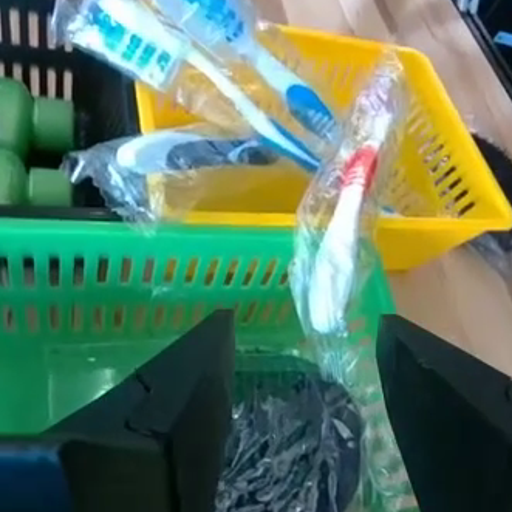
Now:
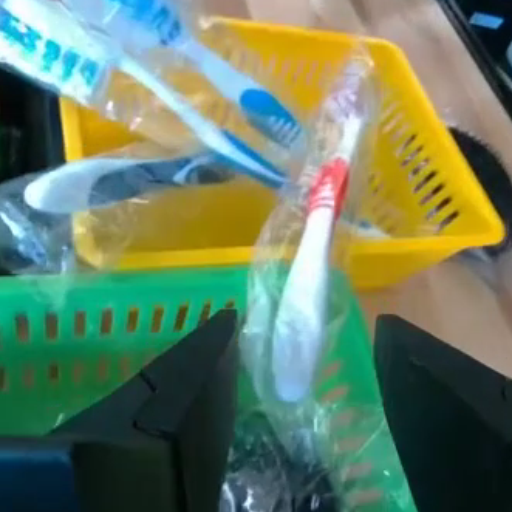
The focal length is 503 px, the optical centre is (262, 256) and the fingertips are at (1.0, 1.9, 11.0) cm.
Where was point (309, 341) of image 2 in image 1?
[344, 280]
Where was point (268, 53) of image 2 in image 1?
[312, 55]
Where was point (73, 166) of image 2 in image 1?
[152, 135]
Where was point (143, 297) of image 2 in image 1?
[202, 249]
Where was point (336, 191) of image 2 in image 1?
[366, 171]
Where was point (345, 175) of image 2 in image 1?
[374, 160]
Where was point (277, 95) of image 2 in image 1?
[318, 91]
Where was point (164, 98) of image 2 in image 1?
[223, 87]
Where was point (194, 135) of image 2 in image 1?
[246, 121]
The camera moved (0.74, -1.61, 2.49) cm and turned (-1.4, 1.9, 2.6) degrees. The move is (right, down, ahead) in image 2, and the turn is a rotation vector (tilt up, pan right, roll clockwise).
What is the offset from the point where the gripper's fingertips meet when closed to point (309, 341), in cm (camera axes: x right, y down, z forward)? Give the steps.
Match in image 1: (344, 280)
Lens distortion: small
Corrected for the turn = (344, 280) rotated by (1.4, -1.9, -2.6) degrees = (328, 264)
Shift in y = 264 − 341 = -77 px
Pixels from centre = 264 − 256 = 8 px
Depth = (focal length × move down − pixels from centre × move ahead) / shift = (503 × (-1.61) − 8 × 2.49) / (-77) = (-809.83 − 19.92) / (-77) = -829.75 / (-77) = 10.8 cm
Right of the camera = (x − centre x) × depth / focal length = (309 − 262) × 10.8 / 503 = 1.0 cm
Down from the camera = (y − centre y) × depth / focal length = (341 − 256) × 10.8 / 503 = 1.8 cm
From the fingertips = (right, down, depth) − fingertips = (1.0, 1.8, 10.8) − (1.0, 1.9, 11.0) = (0.0, -0.1, -0.2) cm
Is that point where the fingertips would close? yes
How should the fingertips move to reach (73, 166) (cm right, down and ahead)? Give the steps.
Match in image 1: (152, 135)
Lens distortion: small
Corrected for the turn = (152, 135) rotated by (1.4, -1.9, -2.6) degrees = (128, 126)
Shift in x = 128 − 73 = 55 px
Pixels from centre = 128 − 262 = -134 px
Depth = (focal length × move right − pixels from centre × move ahead) / shift = (503 × 0.74 − (-134) × 2.49) / 55 = (372.22 − (-333.66)) / 55 = 705.88 / 55 = 12.8 cm
Right of the camera = (x − centre x) × depth / focal length = (73 − 262) × 12.8 / 503 = -4.8 cm
Down from the camera = (y − centre y) × depth / focal length = (166 − 256) × 12.8 / 503 = -2.3 cm
From the fingertips = (right, down, depth) − fingertips = (-4.8, -2.3, 12.8) − (1.0, 1.9, 11.0) = (-5.8, -4.2, 1.8) cm
Is that point where the fingertips would close? no
